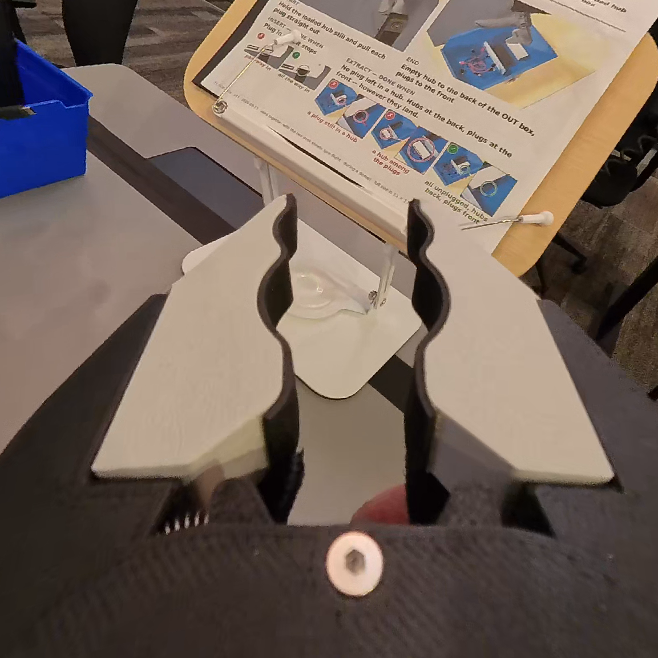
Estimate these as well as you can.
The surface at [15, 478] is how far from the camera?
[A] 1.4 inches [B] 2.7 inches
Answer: B
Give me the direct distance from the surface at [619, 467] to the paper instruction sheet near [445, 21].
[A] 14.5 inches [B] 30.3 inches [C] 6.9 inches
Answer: A
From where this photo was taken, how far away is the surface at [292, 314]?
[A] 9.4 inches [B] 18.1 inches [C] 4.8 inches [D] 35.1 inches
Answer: B
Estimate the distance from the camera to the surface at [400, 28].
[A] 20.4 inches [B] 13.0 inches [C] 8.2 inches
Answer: B
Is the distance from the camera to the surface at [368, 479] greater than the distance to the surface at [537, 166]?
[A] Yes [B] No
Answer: A
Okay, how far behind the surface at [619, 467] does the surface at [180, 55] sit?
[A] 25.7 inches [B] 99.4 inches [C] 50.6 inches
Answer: B
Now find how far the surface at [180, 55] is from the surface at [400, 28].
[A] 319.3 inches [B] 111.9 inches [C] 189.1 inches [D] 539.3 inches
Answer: B
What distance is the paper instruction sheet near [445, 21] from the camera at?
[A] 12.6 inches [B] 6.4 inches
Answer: A
